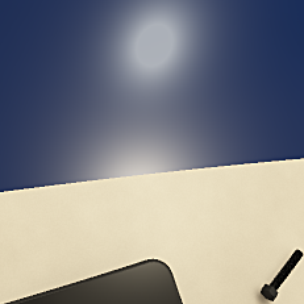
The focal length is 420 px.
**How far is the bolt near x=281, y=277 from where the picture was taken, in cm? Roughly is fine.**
Approx. 22 centimeters.

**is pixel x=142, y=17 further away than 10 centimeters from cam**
Yes.

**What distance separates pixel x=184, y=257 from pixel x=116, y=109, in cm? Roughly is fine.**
Approx. 9 centimeters.

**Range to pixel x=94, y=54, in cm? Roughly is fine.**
Approx. 26 centimeters.

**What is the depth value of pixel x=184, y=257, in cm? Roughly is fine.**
Approx. 22 centimeters.

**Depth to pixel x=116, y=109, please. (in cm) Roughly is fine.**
Approx. 25 centimeters.

